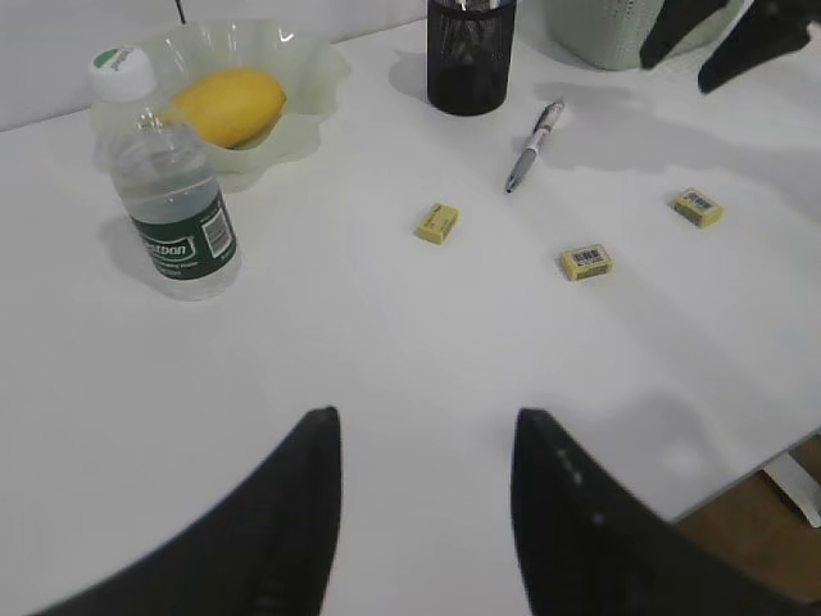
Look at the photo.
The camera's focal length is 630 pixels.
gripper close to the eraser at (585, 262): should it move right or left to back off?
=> Left.
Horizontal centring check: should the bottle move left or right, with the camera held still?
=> Right.
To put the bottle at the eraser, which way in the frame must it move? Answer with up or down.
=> Down.
